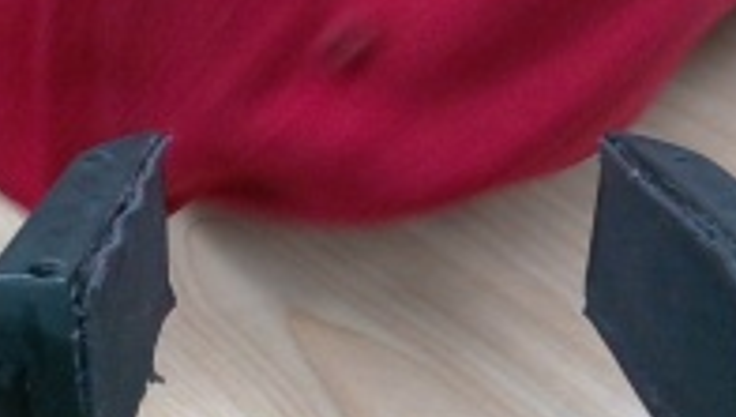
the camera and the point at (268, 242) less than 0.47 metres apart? Yes
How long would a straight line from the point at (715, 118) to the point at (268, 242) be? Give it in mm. 128 millimetres
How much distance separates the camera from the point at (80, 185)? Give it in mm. 87 millimetres
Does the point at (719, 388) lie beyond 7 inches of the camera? No
